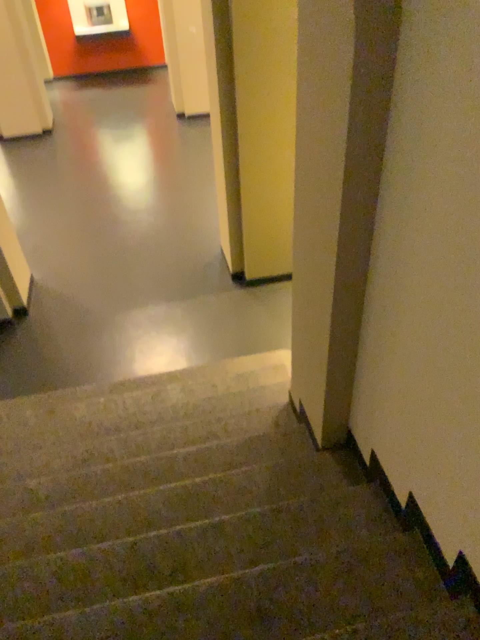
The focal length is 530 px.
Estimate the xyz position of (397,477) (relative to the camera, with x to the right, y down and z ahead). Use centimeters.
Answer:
(61, 63, 204)

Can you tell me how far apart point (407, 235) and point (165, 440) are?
194 centimetres

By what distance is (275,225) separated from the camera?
4758 mm

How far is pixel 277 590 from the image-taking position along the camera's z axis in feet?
5.93

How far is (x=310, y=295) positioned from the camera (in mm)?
2328

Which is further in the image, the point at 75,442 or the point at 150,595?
the point at 75,442

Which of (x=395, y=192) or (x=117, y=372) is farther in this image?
(x=117, y=372)

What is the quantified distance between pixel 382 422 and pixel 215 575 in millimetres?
847

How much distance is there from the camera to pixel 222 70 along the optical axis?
3.95 m

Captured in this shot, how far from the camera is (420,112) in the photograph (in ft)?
4.63

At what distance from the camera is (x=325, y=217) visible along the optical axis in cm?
195

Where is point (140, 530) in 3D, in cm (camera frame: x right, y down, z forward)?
(-42, 91, 224)

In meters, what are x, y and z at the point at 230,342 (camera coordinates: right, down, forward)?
(-0.08, 0.25, 4.53)

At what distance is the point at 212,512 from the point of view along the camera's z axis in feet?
7.52

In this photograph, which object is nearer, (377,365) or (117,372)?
(377,365)

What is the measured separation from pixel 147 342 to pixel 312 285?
2580mm

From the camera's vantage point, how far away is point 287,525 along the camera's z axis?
2143 millimetres

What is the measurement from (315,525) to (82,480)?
1244 mm

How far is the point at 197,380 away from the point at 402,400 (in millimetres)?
2254

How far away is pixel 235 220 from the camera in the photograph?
4.61 meters

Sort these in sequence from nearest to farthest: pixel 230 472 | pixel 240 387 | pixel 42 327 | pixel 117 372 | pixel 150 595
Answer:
pixel 150 595 < pixel 230 472 < pixel 240 387 < pixel 117 372 < pixel 42 327

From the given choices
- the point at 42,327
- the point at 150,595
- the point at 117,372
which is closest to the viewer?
the point at 150,595

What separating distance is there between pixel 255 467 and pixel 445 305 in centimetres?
146
